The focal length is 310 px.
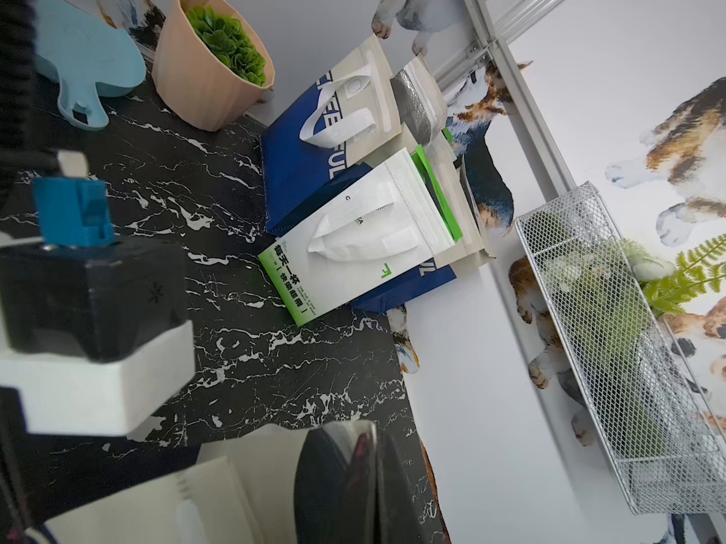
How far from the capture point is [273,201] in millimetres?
495

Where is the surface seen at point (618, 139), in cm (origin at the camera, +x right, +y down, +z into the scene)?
(43.4, -21.0, 49.6)

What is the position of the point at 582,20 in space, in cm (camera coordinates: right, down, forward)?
(40.6, -43.3, 54.5)

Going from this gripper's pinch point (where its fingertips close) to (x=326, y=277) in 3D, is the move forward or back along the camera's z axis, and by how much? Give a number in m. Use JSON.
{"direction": "forward", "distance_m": 0.324}

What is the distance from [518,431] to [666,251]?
367 millimetres

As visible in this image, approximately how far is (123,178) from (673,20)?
828 millimetres

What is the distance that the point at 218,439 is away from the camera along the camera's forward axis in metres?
0.340

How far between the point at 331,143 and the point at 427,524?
0.432m

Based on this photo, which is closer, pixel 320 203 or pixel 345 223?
pixel 345 223

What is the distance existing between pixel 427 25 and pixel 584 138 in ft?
1.152

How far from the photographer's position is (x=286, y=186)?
1.567 feet

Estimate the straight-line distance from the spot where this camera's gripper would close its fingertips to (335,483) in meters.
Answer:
0.025

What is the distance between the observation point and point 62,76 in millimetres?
328

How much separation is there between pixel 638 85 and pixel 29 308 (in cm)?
74.0

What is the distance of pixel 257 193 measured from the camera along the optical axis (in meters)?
0.520

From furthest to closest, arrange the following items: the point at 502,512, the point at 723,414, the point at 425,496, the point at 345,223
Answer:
1. the point at 502,512
2. the point at 723,414
3. the point at 345,223
4. the point at 425,496

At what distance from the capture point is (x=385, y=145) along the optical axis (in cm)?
40.1

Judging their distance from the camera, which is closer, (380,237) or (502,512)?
(380,237)

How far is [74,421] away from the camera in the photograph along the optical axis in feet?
0.250

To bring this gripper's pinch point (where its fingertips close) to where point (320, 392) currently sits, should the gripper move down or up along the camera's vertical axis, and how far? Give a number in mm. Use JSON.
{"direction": "down", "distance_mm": 121}

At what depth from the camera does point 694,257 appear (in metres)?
0.347

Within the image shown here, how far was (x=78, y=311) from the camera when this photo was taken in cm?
7.4

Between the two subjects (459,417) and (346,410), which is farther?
(459,417)

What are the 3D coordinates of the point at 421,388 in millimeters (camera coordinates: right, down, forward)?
(129, 240, 663)

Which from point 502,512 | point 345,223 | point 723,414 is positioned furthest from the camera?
point 502,512

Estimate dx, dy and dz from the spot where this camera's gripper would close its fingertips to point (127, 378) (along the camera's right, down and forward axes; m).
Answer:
(-0.063, -0.027, -0.016)

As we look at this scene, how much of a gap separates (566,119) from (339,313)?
537mm
